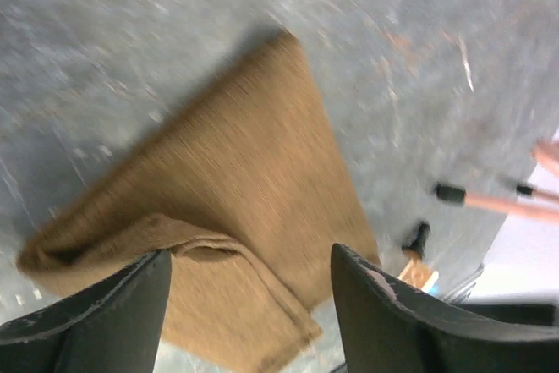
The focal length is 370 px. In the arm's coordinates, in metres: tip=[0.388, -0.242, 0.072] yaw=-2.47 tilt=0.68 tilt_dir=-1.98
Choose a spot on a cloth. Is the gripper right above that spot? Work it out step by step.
Cloth: pixel (228, 194)
Where the gripper would land: (188, 194)
Gap right in the image ≈ 0.023 m
Gap up in the image ≈ -0.008 m
Image right, in the arm's axes = (cos(yaw), sin(yaw)) = (cos(-2.47), sin(-2.47)) = (-0.783, -0.622)
Image up, in the arm's axes = (-sin(yaw), cos(yaw)) = (0.622, -0.783)
Move = gap right × image right + gap up × image up = 0.023 × (-0.783, -0.622) + (-0.008) × (0.622, -0.783) = (-0.023, -0.008) m
Goal = tip + move = (0.388, -0.242) + (-0.023, -0.008) = (0.365, -0.250) m
Distance to move = √((-0.023)² + (-0.008)²) = 0.024 m
Lined up (within 0.02 m)? 0.024 ≥ 0.02, so no
